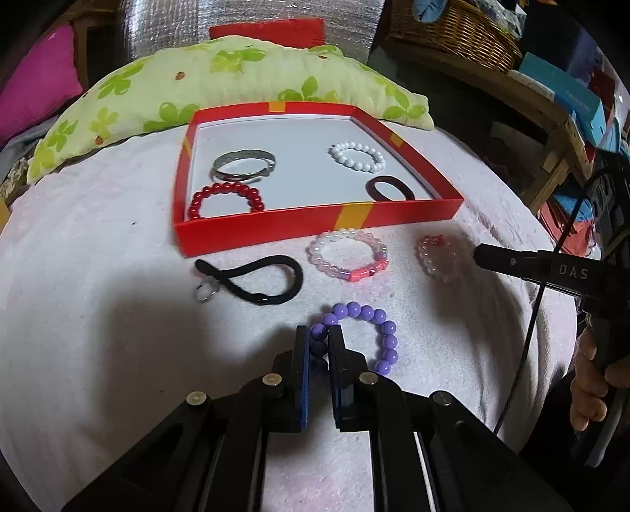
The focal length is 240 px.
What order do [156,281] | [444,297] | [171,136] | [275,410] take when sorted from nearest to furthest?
1. [275,410]
2. [156,281]
3. [444,297]
4. [171,136]

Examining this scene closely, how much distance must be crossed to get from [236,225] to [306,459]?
5.64 inches

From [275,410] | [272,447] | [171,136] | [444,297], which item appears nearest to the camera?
[275,410]

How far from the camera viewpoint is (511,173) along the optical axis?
0.565 meters

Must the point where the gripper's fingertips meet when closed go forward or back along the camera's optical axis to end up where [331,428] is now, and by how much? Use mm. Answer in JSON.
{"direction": "back", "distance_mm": 22}

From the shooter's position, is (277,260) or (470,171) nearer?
(277,260)

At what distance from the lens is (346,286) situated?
159 mm

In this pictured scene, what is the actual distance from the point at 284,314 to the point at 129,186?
0.225 meters

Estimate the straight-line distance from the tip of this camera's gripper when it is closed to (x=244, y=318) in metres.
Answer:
0.042

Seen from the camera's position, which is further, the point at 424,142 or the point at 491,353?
the point at 424,142

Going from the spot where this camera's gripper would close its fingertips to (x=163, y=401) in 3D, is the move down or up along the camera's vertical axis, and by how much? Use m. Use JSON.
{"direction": "down", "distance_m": 0.037}

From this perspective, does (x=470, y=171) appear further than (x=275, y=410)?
Yes

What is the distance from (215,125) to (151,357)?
31.3cm

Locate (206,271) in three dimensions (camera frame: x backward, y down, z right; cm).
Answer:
(-13.8, 0.0, -6.6)

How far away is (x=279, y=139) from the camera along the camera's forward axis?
26.6 cm

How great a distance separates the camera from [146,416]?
0.300 ft

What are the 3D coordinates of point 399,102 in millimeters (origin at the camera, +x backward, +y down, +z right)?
(-386, -345, 174)

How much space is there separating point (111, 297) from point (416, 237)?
0.251 metres

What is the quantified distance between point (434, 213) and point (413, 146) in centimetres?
22.6

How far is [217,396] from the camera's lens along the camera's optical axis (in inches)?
4.27

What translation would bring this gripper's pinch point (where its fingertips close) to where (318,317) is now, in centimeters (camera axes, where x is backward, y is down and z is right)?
(-1.3, -0.7, 0.3)

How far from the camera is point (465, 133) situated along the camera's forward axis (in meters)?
0.704

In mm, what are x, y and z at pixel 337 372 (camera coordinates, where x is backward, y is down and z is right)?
(-81, 37, 8)

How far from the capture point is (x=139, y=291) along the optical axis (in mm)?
133

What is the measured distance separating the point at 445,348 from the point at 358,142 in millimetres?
277

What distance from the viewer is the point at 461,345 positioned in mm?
146

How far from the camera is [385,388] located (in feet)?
0.231
